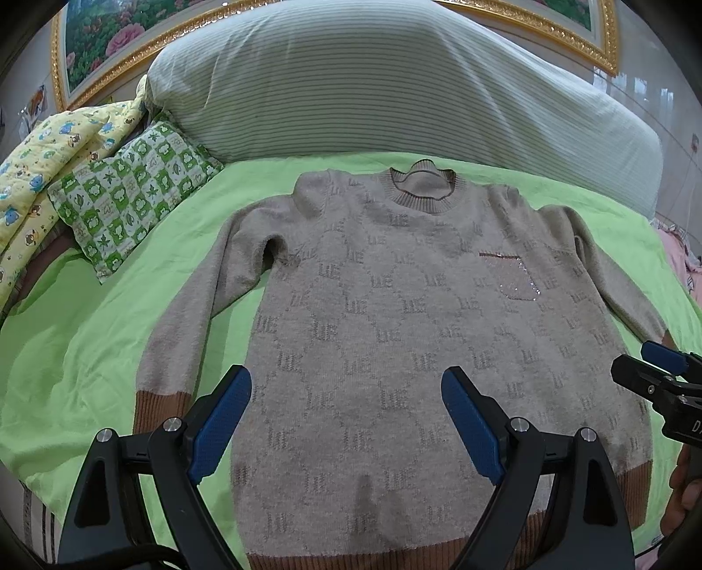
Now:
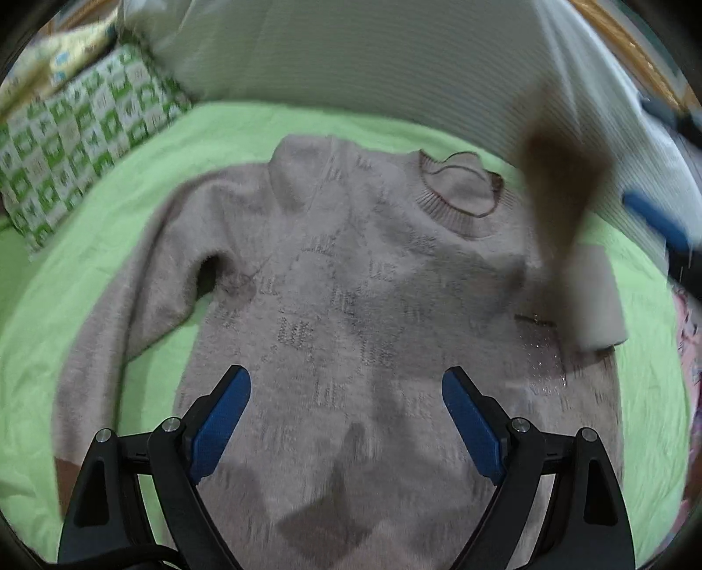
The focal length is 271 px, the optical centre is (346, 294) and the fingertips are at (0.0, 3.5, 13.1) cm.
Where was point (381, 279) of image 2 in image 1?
[376, 243]
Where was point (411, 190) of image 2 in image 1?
[387, 194]
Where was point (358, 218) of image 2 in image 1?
[355, 214]
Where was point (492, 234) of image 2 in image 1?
[451, 208]
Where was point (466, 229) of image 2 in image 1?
[430, 208]
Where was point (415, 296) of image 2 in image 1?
[400, 249]
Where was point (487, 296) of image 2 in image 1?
[452, 243]
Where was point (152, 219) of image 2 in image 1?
[219, 234]
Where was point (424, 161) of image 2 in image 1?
[395, 174]
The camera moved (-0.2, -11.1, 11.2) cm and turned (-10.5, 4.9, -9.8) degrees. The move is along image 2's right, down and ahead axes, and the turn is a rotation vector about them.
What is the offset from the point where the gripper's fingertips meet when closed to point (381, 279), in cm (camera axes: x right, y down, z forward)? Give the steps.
Match in image 1: (376, 243)
Lens distortion: small
Without the rotation = (376, 243) rotated by (10.5, -4.9, 9.8) degrees = (367, 194)
Disparity in y = 194 - 279 = -85 px
Pixels from centre = 194 - 294 = -100 px
Depth = (focal length × move down - pixels from centre × move ahead) / disparity = (271 × (-11.1) - (-100) × 11.2) / (-85) = (-3008.1 - (-1120)) / (-85) = -1888.1 / (-85) = 22.2 cm
Right of the camera = (x - centre x) × depth / focal length = (381 - 346) × 22.2 / 271 = 2.9 cm
Down from the camera = (y - centre y) × depth / focal length = (279 - 294) × 22.2 / 271 = -1.2 cm
From the fingertips = (right, down, depth) - fingertips = (2.9, -1.2, 22.2) - (0.0, 3.5, 13.1) = (2.9, -4.7, 9.1) cm
Between the fingers? no
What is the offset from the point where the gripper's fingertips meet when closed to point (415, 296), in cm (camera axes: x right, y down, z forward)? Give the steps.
Match in image 1: (400, 249)
Lens distortion: small
Without the rotation = (400, 249) rotated by (10.5, -4.9, 9.8) degrees = (390, 205)
Disparity in y = 205 - 296 = -91 px
Pixels from centre = 205 - 294 = -89 px
Depth = (focal length × move down - pixels from centre × move ahead) / disparity = (271 × (-11.1) - (-89) × 11.2) / (-91) = (-3008.1 - (-996.8)) / (-91) = -2011.3 / (-91) = 22.1 cm
Right of the camera = (x - centre x) × depth / focal length = (415 - 346) × 22.1 / 271 = 5.6 cm
Down from the camera = (y - centre y) × depth / focal length = (296 - 294) × 22.1 / 271 = 0.2 cm
From the fingertips = (right, down, depth) - fingertips = (5.6, 0.2, 22.1) - (0.0, 3.5, 13.1) = (5.6, -3.3, 9.0) cm
Between the fingers? no
